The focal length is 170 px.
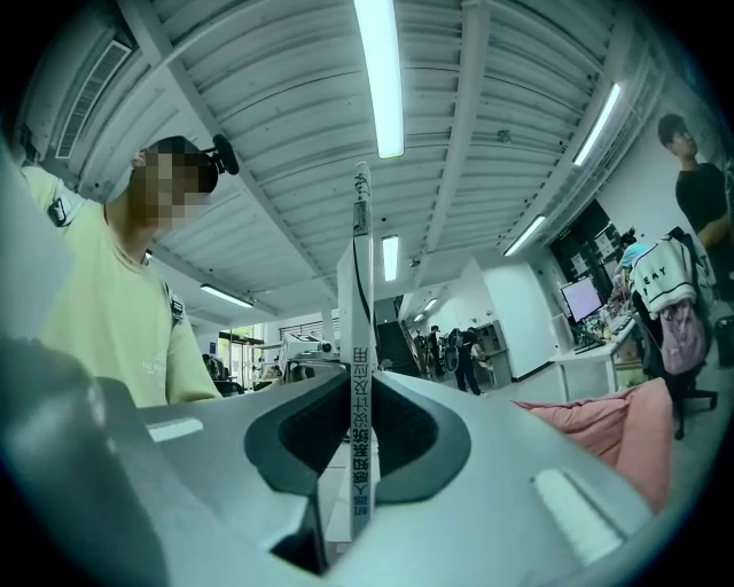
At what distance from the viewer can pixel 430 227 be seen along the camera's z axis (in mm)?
2543

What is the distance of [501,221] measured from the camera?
2.623 meters

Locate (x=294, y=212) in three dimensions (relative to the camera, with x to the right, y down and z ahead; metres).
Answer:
(-0.839, -0.943, 1.944)

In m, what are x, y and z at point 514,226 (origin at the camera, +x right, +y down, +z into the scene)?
(3.088, -1.286, 2.750)

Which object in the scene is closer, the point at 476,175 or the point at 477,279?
the point at 476,175

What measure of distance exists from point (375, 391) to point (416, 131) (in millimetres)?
1989

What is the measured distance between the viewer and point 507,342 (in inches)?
103.60

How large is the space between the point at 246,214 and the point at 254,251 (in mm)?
730

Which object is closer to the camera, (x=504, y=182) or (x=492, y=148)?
(x=492, y=148)

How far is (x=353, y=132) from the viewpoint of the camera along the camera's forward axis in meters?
1.226

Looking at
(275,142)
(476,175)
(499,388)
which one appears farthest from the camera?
(499,388)

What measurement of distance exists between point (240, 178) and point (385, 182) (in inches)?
59.08

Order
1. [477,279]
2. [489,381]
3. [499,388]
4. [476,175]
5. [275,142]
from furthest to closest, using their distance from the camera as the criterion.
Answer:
[477,279], [489,381], [499,388], [476,175], [275,142]

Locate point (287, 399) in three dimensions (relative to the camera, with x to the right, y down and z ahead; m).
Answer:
(-0.035, 0.052, 0.070)

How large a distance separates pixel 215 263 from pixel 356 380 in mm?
3384

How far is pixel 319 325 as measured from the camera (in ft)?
14.006

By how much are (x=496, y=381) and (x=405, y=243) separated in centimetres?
311.8

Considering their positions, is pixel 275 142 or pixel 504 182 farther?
pixel 504 182

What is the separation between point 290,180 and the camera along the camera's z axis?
1.550 metres

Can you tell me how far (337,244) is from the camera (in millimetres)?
2655

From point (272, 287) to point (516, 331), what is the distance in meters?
4.984

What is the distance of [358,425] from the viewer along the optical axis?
0.086m

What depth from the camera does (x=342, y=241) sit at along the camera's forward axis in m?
2.597
